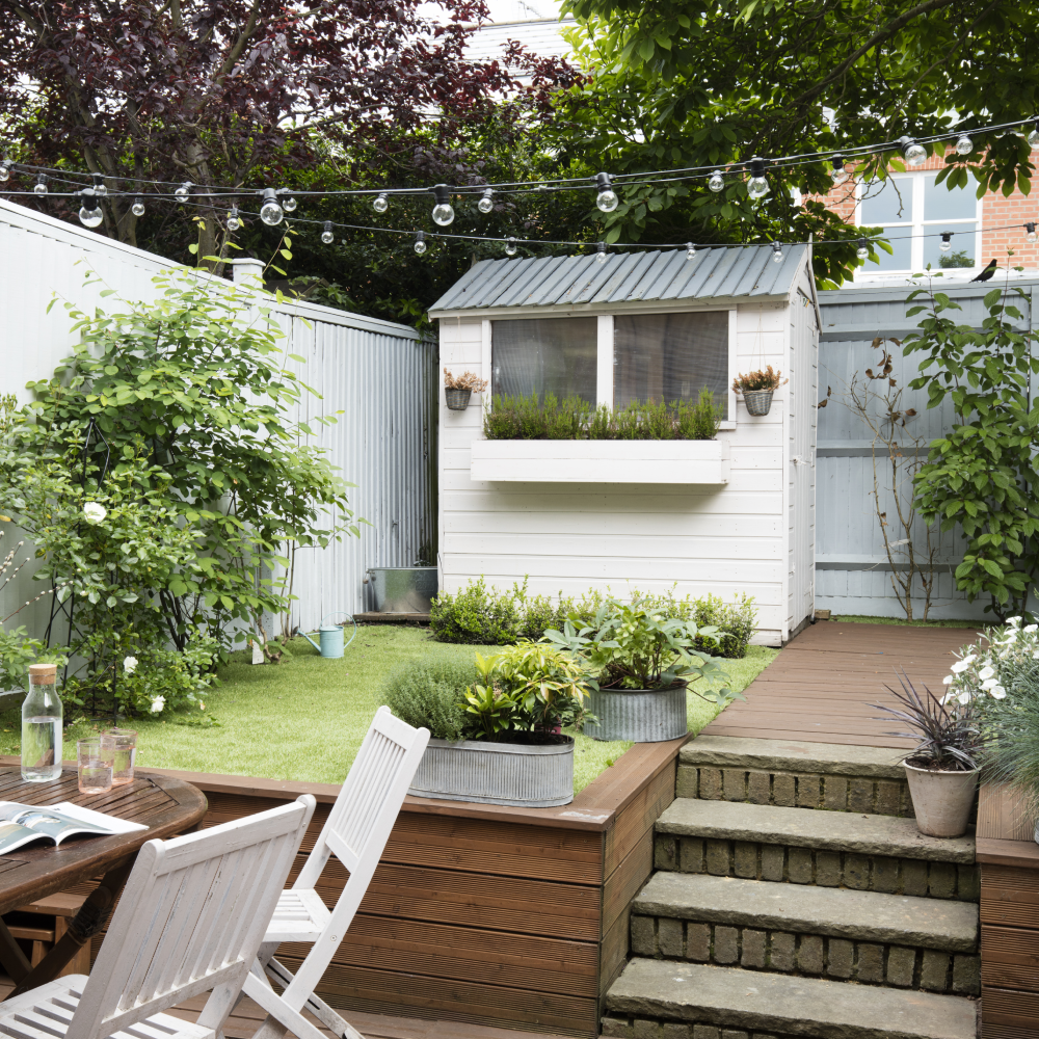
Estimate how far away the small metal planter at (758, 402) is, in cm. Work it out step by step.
Edge pixels: (742, 395), (773, 395)
Actual size ≈ 18.7 cm
Size in the image = 773 − 742 = 31 px
Focal length ≈ 1060 px
Depth = focal length × actual size / size in the image = 1060 × 18.7 / 31 = 639.4 cm
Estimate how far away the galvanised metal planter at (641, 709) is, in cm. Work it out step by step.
Edge pixels: (584, 724), (686, 718)
Actual size ≈ 38.3 cm
Size in the image = √((686 − 584)² + (724 − 718)²) = 102 px
Depth = focal length × actual size / size in the image = 1060 × 38.3 / 102 = 398.0 cm
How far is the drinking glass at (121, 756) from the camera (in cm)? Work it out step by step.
Edge pixels: (120, 728), (115, 786)
Actual size ≈ 13.4 cm
Size in the image = √((120 − 115)² + (786 − 728)²) = 58 px
Depth = focal length × actual size / size in the image = 1060 × 13.4 / 58 = 244.9 cm
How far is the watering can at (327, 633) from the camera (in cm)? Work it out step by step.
Edge pixels: (310, 643), (354, 620)
Actual size ≈ 28.2 cm
Size in the image = √((354 − 310)² + (643 − 620)²) = 50 px
Depth = focal length × actual size / size in the image = 1060 × 28.2 / 50 = 597.8 cm
